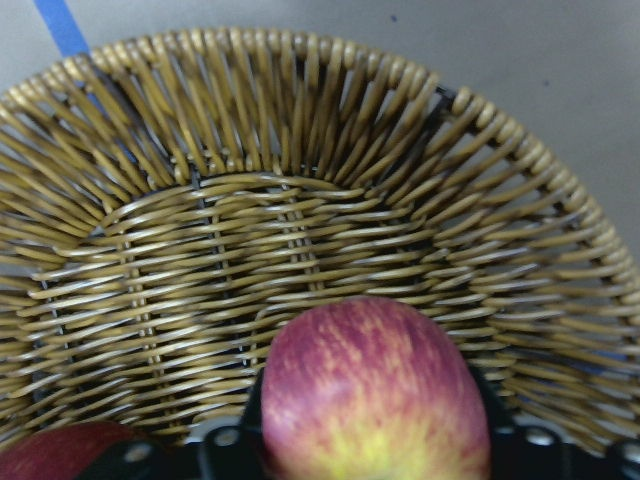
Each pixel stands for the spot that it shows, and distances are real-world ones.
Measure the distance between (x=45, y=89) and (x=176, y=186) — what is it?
1.91 inches

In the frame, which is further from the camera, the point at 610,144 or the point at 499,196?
the point at 610,144

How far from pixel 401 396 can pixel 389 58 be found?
0.081 m

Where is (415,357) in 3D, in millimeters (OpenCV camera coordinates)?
(22, 28, 112)

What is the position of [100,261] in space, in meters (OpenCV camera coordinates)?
(-0.077, 0.007, 0.160)

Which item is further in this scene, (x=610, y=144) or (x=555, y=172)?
(x=610, y=144)

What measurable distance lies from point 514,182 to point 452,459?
0.075 m

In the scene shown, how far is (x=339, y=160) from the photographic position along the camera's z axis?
146mm

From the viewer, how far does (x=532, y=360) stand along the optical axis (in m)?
0.157

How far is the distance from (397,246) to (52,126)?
10.9 centimetres

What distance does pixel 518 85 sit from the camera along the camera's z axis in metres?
0.154

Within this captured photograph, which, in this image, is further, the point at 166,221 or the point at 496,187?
the point at 166,221

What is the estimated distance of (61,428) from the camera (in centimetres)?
14.7

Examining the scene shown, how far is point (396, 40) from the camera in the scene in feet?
0.499

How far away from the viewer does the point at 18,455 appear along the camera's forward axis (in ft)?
0.429

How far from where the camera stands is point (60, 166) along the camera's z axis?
0.137 m

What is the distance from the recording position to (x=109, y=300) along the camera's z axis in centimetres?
16.1

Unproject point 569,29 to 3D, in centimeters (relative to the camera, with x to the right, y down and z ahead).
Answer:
(8.0, -6.9, 15.1)

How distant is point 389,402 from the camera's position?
0.105 m

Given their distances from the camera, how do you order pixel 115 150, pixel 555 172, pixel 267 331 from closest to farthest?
pixel 555 172 → pixel 115 150 → pixel 267 331

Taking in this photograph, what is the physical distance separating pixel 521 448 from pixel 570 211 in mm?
61

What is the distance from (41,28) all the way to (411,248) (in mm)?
144

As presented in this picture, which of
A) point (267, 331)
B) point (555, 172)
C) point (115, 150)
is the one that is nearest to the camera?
point (555, 172)
